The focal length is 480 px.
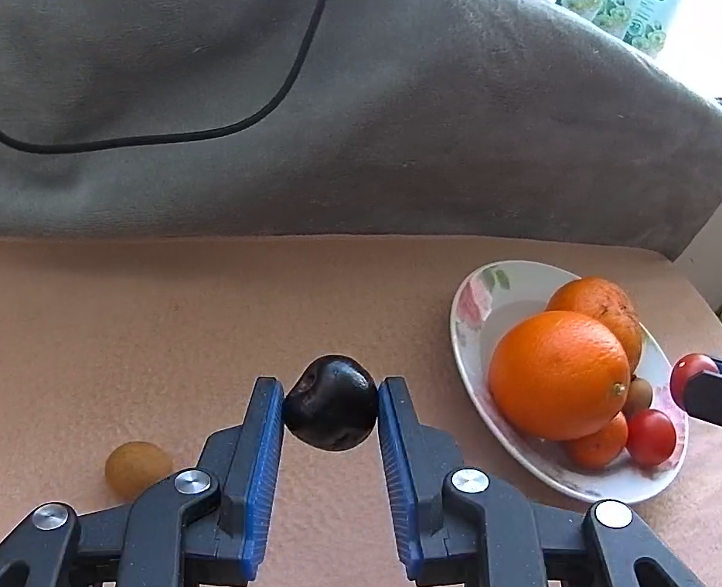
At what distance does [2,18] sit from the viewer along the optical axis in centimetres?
13.7

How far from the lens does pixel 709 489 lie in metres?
0.247

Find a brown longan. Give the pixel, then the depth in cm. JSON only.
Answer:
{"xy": [137, 465], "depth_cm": 15.8}

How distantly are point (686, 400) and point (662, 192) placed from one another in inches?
12.19

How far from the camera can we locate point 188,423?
0.651 feet

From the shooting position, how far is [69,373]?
19.1 cm

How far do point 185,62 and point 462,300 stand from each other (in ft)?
0.645

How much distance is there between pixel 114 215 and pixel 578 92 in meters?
0.295

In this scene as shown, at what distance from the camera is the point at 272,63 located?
206mm

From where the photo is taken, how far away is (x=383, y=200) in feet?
0.929

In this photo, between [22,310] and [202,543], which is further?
[22,310]

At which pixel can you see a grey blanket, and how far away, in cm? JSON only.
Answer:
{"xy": [202, 63], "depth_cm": 19.6}

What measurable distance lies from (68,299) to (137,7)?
15.2 cm

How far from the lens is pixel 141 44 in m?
0.174

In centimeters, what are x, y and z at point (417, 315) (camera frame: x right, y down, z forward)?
(3.5, 1.4, 29.0)

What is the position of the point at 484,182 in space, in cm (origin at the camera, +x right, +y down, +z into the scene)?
(8.3, -7.4, 30.5)

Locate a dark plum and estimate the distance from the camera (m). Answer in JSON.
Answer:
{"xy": [332, 403], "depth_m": 0.115}

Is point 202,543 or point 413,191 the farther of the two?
point 413,191

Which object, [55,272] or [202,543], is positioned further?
[55,272]

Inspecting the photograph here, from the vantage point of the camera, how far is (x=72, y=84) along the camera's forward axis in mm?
175

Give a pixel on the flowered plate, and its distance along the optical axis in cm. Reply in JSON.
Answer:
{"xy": [468, 319], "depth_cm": 26.9}
